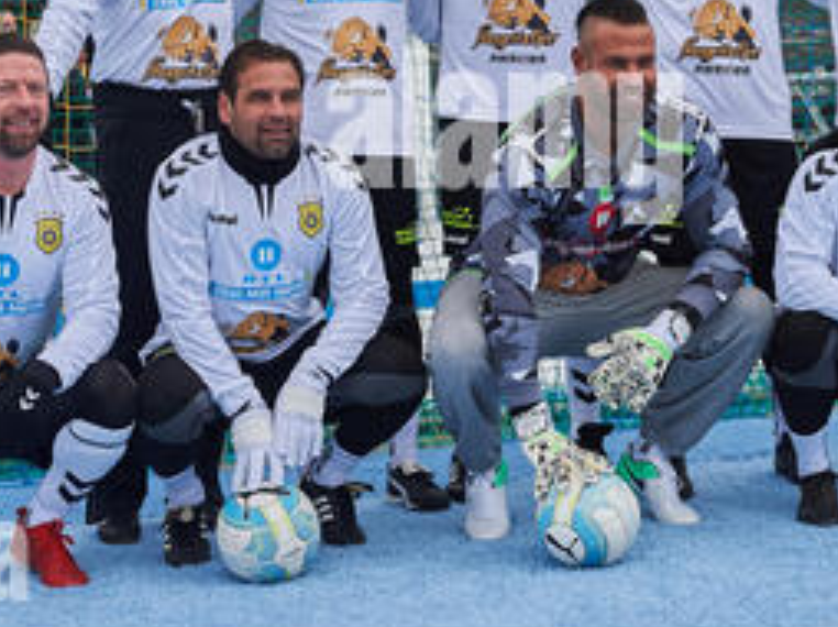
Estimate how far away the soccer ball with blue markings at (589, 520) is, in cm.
370.3
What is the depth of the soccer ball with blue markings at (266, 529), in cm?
363.5
